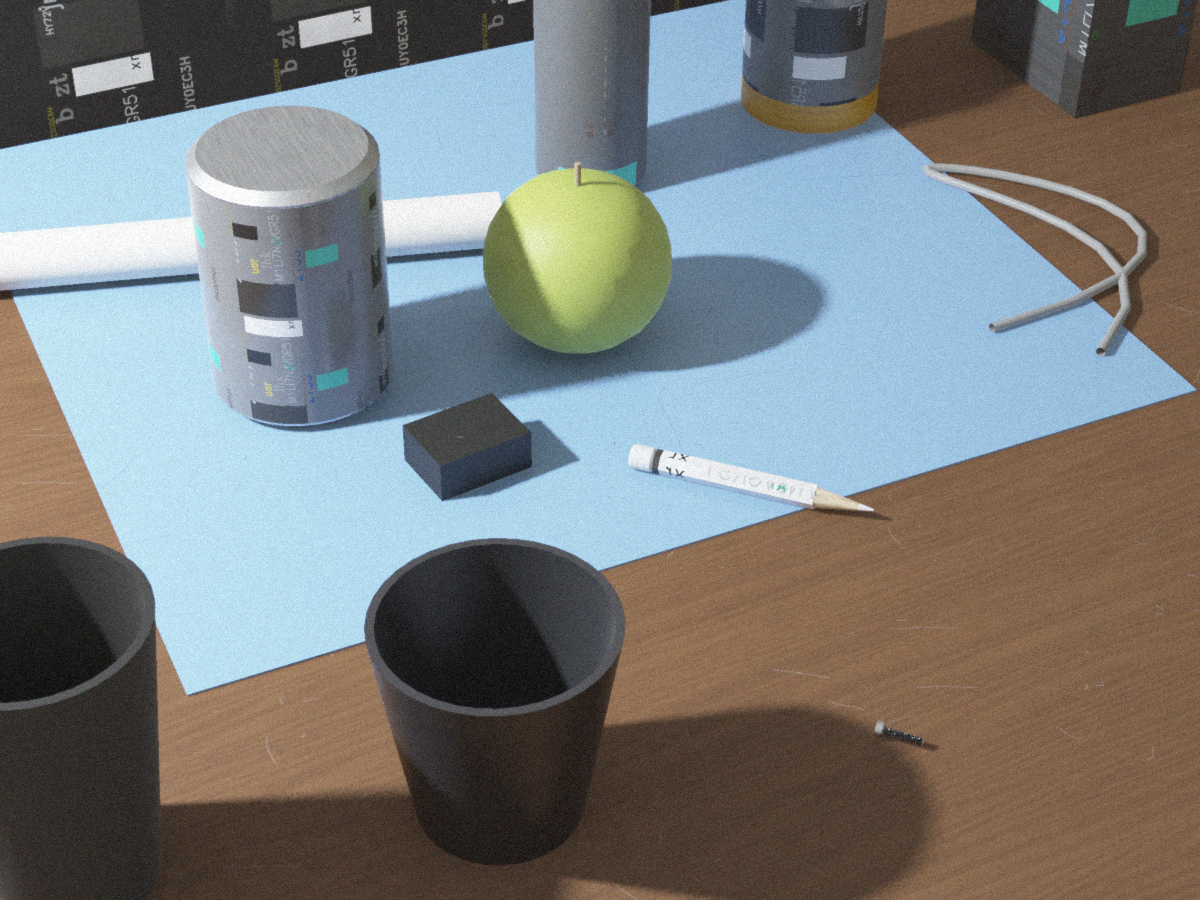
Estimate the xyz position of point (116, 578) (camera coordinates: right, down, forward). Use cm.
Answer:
(-14.3, 3.8, 61.7)

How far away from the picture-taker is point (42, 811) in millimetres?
596

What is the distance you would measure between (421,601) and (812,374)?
10.50 inches

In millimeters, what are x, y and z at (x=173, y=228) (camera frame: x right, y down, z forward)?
(-186, -97, 910)

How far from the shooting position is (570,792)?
650 mm

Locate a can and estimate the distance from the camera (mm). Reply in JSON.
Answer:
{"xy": [292, 264], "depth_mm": 787}

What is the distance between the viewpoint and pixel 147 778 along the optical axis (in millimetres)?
620

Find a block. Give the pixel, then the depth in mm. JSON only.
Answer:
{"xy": [467, 446], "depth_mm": 802}

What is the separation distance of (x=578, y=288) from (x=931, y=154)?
0.862 feet

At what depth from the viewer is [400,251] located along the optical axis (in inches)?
36.56

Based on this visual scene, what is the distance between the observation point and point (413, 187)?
0.99 metres

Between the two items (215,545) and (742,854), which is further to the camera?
(215,545)

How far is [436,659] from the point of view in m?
0.68

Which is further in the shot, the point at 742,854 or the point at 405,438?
the point at 405,438

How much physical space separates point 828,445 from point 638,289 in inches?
3.91

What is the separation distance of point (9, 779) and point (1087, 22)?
2.175 feet

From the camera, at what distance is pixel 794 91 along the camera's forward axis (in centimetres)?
101.9

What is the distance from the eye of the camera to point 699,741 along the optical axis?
705 mm

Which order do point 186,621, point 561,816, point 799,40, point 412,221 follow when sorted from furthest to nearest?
1. point 799,40
2. point 412,221
3. point 186,621
4. point 561,816
